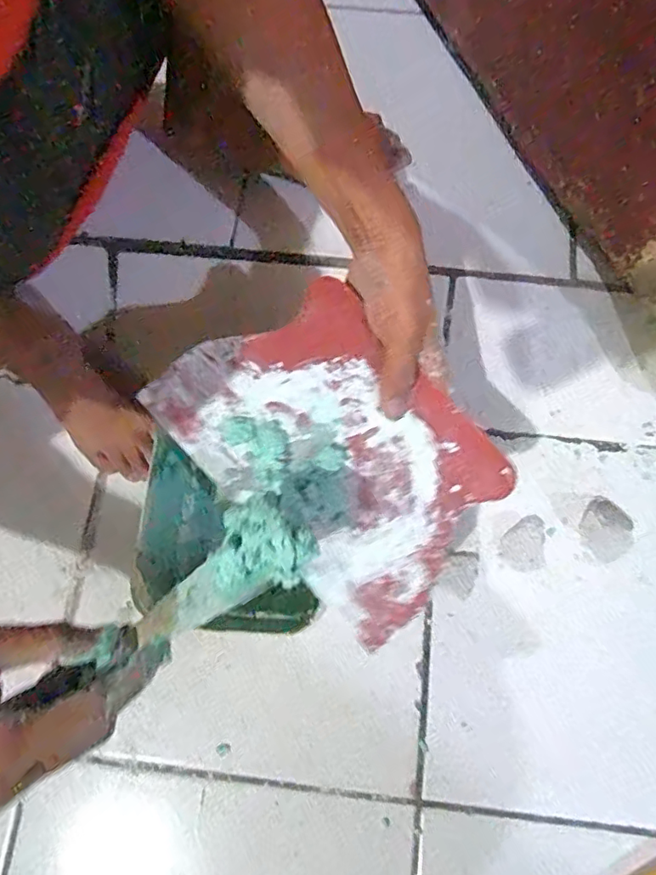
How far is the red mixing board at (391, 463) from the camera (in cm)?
34.4
